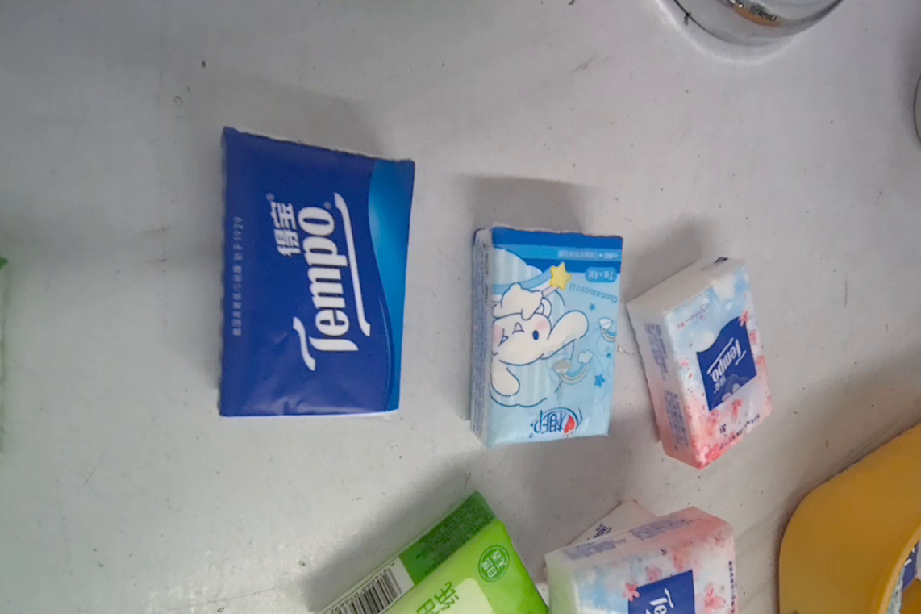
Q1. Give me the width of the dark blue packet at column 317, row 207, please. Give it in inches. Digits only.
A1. 2.0

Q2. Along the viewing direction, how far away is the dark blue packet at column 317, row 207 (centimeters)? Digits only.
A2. 15.2

